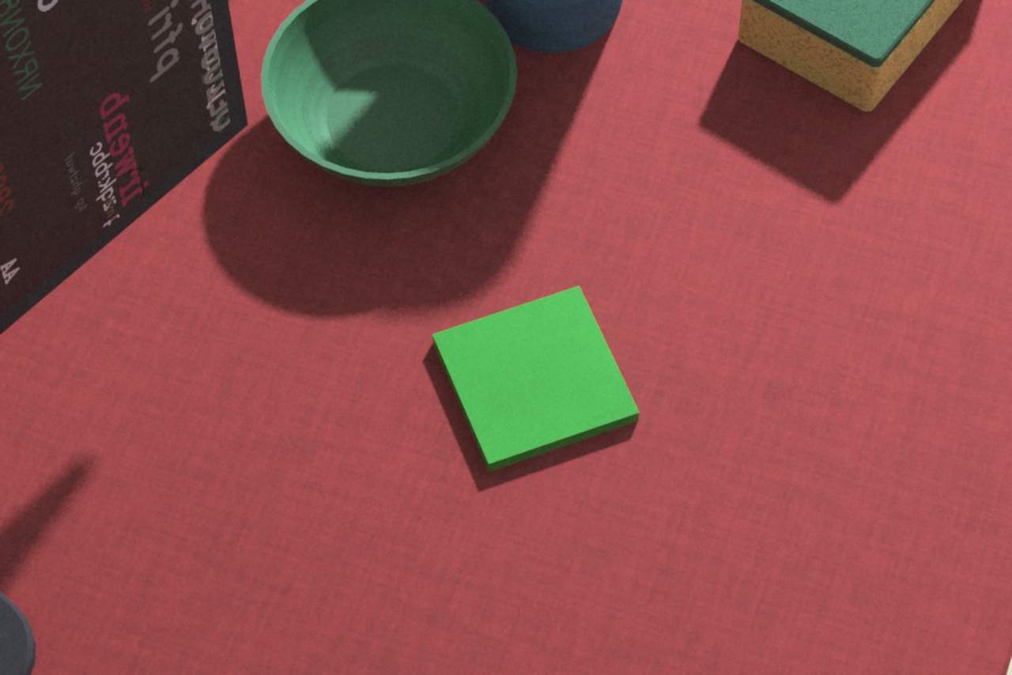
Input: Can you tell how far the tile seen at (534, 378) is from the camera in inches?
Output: ~41.1 in
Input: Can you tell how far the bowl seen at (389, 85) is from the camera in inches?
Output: ~44.3 in
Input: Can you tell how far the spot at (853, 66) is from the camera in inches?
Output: ~43.3 in
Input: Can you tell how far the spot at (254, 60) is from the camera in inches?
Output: ~44.8 in
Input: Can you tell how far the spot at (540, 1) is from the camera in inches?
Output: ~43.3 in
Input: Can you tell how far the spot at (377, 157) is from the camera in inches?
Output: ~43.5 in
